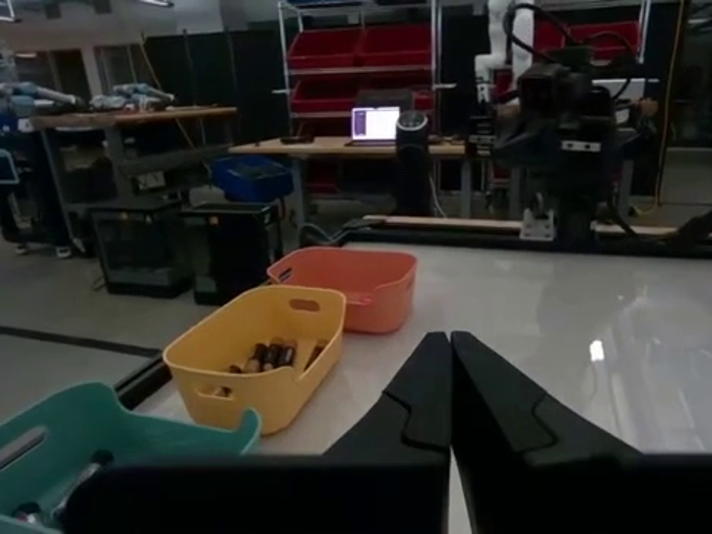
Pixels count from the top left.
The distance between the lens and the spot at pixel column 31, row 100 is 12.1 feet.
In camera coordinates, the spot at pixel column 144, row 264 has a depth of 9.5 feet.
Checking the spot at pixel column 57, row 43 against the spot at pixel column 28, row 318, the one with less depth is the spot at pixel column 28, row 318.
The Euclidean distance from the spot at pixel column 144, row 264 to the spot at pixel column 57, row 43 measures 8.6 feet.
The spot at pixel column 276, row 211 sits 9.3 feet from the camera.
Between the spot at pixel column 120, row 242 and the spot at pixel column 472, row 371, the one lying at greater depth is the spot at pixel column 120, row 242.
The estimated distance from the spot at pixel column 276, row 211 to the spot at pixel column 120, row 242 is 3.0 feet.
